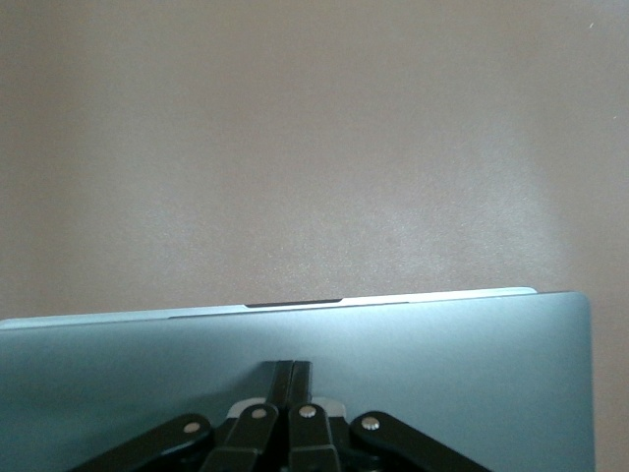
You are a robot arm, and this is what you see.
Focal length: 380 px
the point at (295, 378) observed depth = 14.5 cm.
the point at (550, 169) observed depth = 25.7 cm.
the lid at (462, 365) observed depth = 20.9 cm.
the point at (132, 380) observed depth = 18.7 cm.
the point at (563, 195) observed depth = 25.5 cm.
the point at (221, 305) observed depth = 21.0 cm.
